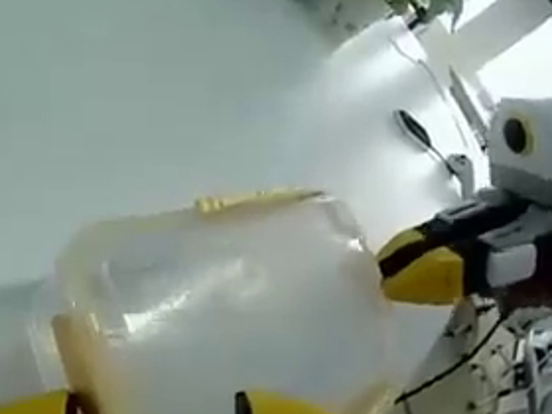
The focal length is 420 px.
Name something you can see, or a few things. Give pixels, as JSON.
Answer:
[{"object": "clear plastic food container", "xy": [229, 306]}]

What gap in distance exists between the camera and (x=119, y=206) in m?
0.215

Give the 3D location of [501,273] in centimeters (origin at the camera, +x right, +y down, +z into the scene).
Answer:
(13.2, 3.6, 21.2)

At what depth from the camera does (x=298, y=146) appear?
15.34 inches

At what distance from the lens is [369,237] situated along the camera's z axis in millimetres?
419

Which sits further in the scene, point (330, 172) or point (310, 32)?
point (310, 32)

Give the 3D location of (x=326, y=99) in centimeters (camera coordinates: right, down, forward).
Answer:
(6.5, -12.9, 50.1)

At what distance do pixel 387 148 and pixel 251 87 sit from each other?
0.280 m

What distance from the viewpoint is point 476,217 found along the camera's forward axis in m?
0.266

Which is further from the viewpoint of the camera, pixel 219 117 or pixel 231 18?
pixel 231 18

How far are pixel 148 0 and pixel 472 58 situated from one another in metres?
5.082

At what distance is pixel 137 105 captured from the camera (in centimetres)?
25.9

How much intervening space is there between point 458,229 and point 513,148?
0.068m

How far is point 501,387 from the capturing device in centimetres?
327.4

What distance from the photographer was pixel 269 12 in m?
0.513

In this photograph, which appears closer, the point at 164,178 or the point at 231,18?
the point at 164,178

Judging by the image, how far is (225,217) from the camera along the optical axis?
0.166 metres

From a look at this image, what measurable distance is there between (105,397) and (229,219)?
3.38 inches
